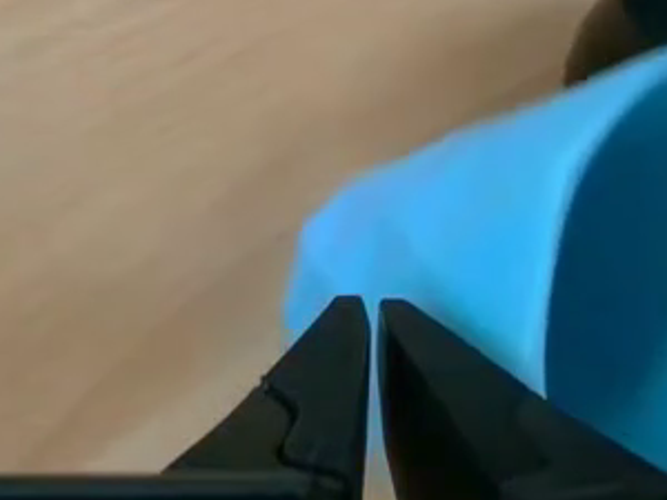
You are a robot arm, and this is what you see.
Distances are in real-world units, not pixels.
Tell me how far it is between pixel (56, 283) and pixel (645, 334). Best guess: 0.131 m.
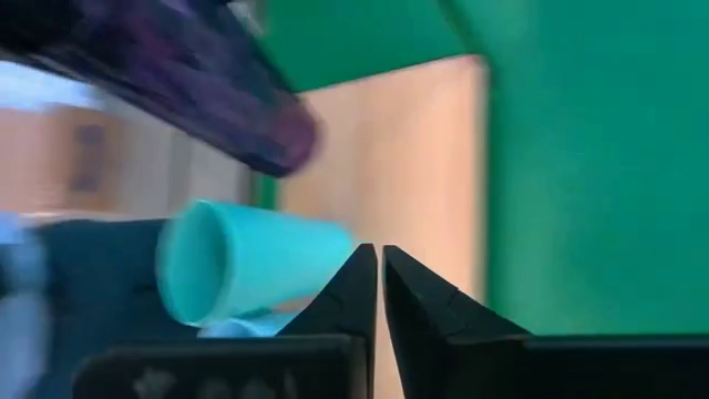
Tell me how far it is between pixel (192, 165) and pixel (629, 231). Best guess: 2.165 m.
